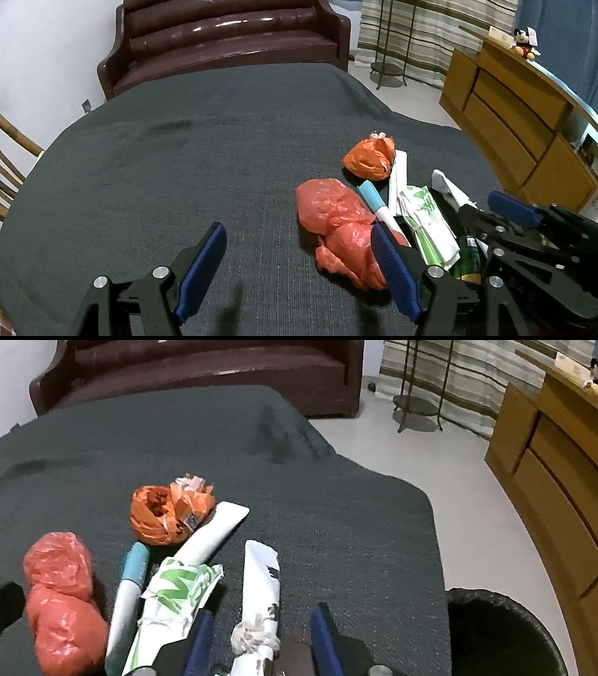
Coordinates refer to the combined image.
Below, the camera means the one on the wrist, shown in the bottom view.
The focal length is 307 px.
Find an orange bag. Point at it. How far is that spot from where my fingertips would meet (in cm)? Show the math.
Where the fingertips would meet: pixel (264, 625), depth ~ 12.9 cm
Orange bag: pixel (167, 515), depth ~ 18.4 cm
Ahead = object depth - fingertip depth = 18.4 - 12.9 = 5.5 cm
Right of the fingertips ~ -6.0 cm
Down from the fingertips ~ -5.2 cm
Total distance = sqrt(ahead**2 + right**2 + down**2) = sqrt(5.5**2 + (-6.0)**2 + (-5.2)**2) = 9.7 cm
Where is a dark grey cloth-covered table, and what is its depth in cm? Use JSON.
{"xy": [357, 525], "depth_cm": 20.1}
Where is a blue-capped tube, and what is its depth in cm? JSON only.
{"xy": [130, 600], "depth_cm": 15.2}
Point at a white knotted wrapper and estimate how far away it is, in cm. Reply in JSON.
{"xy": [259, 604], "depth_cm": 13.4}
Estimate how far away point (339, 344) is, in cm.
140.6
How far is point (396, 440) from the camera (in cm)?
145.6
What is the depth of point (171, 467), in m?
0.261
